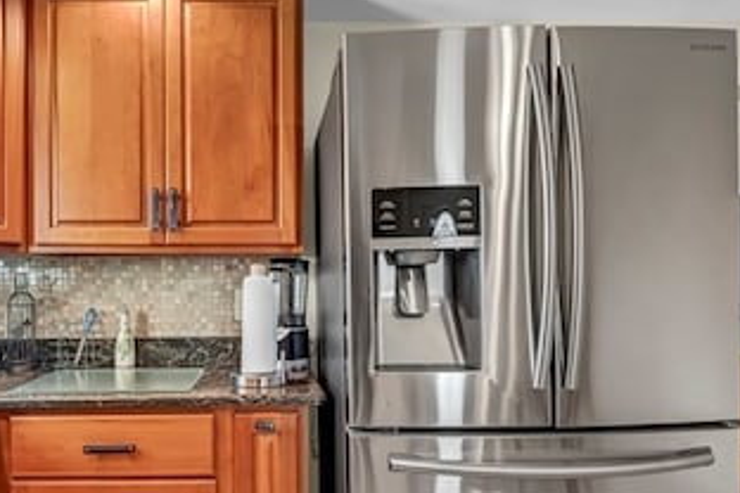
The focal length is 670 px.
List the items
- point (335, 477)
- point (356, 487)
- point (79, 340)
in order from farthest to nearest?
point (79, 340)
point (335, 477)
point (356, 487)

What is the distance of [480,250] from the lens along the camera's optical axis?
5.32 feet

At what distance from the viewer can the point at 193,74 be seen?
212cm

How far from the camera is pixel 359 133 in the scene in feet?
5.35

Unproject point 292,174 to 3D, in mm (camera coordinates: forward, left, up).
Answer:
(2163, 258, 226)

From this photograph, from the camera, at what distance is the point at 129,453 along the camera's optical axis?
5.70ft

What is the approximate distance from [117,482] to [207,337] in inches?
30.1

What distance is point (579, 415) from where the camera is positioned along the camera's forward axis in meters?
1.63

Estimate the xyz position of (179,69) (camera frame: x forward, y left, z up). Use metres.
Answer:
(2.12, 0.61, 0.56)

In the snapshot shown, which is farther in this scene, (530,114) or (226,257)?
(226,257)

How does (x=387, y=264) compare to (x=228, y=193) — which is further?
(x=228, y=193)

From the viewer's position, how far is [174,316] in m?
2.41

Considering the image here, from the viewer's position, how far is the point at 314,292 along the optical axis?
254cm

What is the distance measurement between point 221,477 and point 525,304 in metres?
0.92

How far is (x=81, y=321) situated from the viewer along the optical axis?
236 cm

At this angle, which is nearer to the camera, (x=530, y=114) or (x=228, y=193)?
(x=530, y=114)

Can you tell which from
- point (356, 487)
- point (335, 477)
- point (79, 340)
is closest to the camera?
point (356, 487)

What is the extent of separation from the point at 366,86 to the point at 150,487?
3.90ft

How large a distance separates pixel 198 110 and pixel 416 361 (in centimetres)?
109

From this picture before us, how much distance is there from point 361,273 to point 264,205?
0.65 metres

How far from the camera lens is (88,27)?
2.10m

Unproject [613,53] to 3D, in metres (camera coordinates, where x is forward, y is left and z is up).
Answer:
(1.69, -0.54, 0.44)

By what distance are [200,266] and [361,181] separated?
103 centimetres
